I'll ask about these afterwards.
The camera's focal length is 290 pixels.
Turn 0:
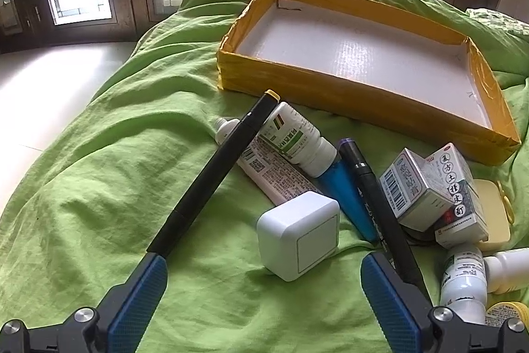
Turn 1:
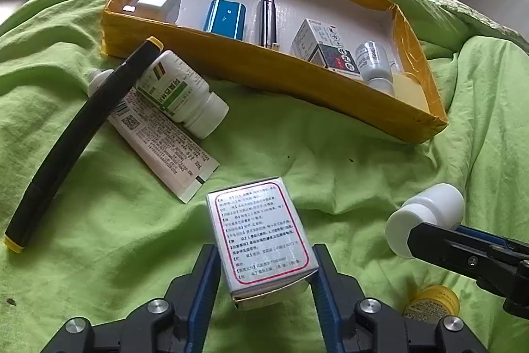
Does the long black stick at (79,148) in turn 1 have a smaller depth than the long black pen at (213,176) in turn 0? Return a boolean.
true

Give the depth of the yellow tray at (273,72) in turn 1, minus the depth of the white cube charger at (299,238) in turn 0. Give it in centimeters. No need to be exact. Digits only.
5

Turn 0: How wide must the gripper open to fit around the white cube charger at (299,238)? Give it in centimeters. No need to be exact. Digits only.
5

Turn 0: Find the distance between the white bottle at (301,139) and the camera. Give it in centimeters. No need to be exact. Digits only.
20

